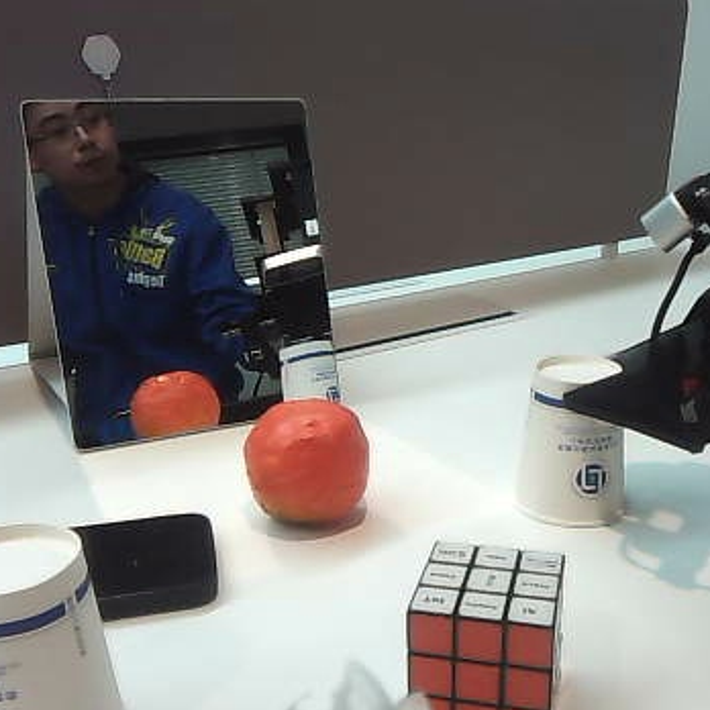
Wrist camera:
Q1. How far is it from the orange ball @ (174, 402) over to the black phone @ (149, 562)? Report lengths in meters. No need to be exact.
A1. Best guess: 0.20 m.

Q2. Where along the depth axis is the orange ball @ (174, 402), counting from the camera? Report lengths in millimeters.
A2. About 655 mm.

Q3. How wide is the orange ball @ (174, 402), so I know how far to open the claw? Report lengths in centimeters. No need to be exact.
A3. Just about 6 cm.

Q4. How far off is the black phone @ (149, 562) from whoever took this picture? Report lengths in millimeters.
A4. It's 476 mm away.

